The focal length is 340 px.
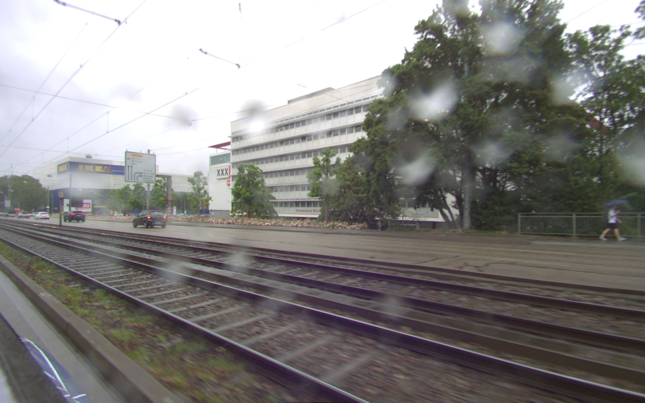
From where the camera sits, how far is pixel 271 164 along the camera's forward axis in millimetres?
79028

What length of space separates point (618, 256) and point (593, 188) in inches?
304

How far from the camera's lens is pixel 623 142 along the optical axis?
18.8 metres

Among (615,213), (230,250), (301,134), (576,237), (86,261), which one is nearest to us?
(86,261)

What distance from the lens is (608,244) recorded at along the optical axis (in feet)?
43.5

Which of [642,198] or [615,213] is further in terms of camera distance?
[642,198]

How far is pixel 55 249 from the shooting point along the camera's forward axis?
1426 centimetres

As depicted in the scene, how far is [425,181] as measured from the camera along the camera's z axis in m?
22.0

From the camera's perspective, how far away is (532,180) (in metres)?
21.2

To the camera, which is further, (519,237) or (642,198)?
(642,198)

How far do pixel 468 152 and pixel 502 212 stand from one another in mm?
4021

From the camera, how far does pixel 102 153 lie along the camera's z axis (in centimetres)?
3766

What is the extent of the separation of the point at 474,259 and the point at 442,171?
1225cm

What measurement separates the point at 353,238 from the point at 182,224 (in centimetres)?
2587

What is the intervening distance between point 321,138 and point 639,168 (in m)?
54.2

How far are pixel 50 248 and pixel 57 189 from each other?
22867 mm

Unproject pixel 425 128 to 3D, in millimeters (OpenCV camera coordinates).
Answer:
(6793, -4372, 21036)

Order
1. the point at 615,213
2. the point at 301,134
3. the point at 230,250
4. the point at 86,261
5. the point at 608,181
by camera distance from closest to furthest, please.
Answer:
the point at 86,261 < the point at 230,250 < the point at 615,213 < the point at 608,181 < the point at 301,134

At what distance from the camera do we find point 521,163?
57.5 feet

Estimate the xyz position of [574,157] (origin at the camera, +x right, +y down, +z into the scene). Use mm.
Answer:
(12571, -2028, 16379)

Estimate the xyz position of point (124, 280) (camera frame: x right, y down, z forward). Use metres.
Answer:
(-22.14, 8.91, 38.44)

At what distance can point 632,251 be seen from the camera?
1149cm

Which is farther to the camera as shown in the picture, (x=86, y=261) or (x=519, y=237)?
(x=519, y=237)
